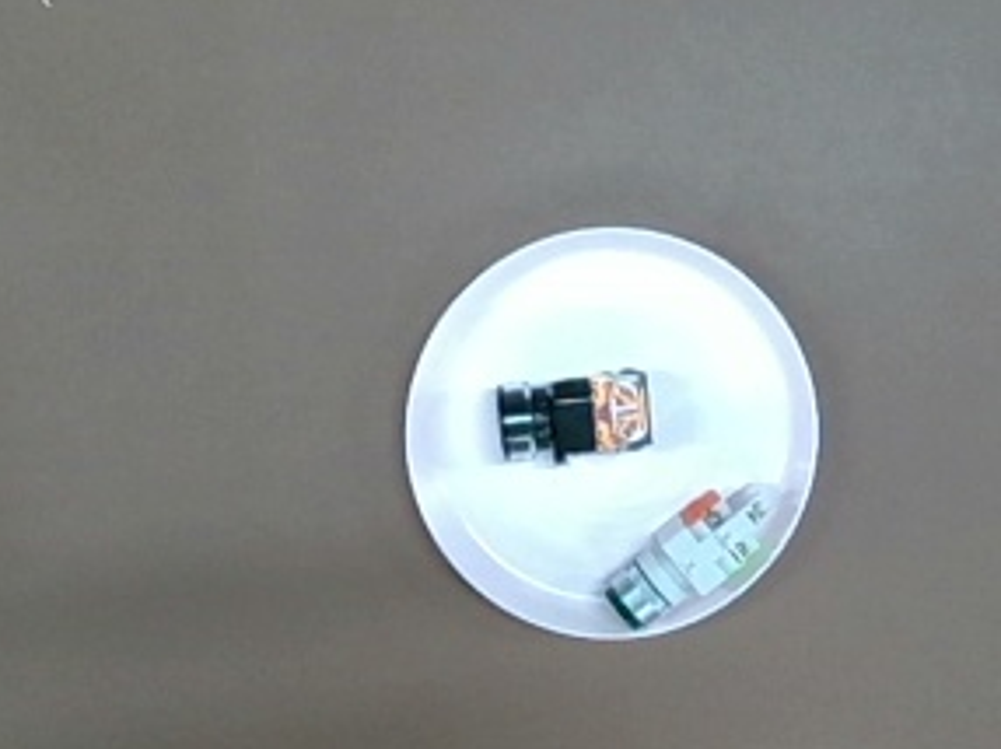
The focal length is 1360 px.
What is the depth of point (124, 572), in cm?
63.1
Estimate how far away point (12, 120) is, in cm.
60.7
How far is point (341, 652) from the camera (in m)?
0.64
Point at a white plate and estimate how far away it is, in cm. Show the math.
Location: (603, 299)
Endpoints: (407, 434), (817, 434)
Apparent size = 817 - 407 = 410 px
Actual size ≈ 18.5 cm
Depth = focal length · actual size / apparent size = 1360 · 18.5 / 410 = 61.4 cm
